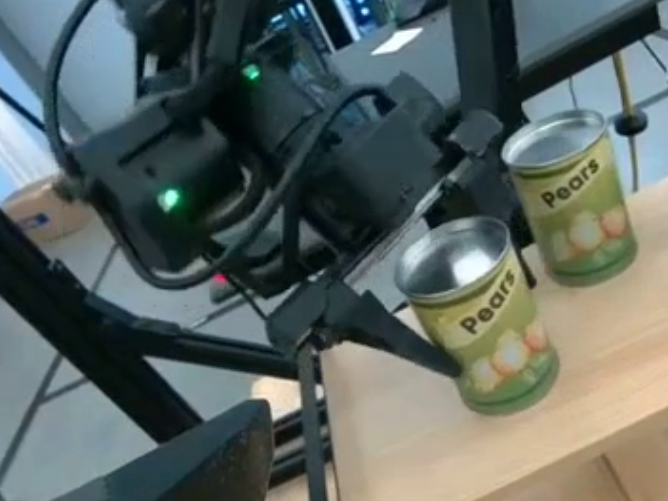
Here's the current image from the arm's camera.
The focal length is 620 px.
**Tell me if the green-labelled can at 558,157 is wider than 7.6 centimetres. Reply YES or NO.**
NO.

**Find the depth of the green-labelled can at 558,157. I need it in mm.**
Close to 389 millimetres.

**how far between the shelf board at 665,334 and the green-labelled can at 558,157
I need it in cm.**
Roughly 12.7 centimetres in a straight line.

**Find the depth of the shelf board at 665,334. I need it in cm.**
It's roughly 36.7 centimetres from the lens.

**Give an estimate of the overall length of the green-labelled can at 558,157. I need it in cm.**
It's 11.2 centimetres long.

